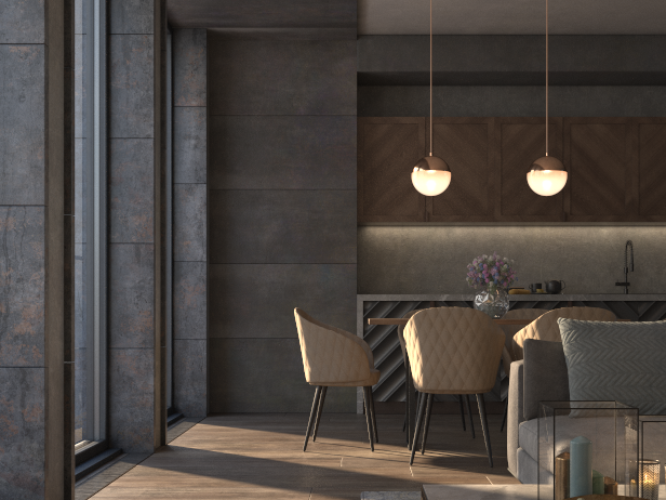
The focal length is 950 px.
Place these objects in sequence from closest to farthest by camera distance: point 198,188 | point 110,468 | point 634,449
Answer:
point 634,449
point 110,468
point 198,188

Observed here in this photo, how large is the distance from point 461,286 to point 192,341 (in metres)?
2.35

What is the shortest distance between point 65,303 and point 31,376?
429 mm

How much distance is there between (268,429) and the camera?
6.58m

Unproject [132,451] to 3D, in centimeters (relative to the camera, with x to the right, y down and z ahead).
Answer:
(-115, 116, 543)

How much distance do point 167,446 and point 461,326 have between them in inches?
79.6

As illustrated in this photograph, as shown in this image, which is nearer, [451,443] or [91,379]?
[91,379]

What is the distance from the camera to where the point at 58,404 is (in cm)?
382

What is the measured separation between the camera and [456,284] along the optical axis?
8176 mm

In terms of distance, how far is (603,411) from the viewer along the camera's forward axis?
220 cm

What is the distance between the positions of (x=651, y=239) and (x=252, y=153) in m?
3.47

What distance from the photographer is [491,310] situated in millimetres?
5630

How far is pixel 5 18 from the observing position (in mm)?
3654

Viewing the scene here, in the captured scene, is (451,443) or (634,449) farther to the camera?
(451,443)

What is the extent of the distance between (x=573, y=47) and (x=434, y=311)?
375 cm

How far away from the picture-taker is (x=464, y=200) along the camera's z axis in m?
7.87

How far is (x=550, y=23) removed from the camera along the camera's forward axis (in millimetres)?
7512

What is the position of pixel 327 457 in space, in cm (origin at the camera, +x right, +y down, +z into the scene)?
(-3, 116, 527)

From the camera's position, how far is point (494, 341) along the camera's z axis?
4.98 metres

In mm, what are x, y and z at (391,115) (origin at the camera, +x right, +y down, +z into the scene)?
(509, -1151, 8288)

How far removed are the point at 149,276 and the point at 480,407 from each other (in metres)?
2.02

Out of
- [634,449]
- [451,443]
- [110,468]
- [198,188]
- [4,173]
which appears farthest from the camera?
[198,188]
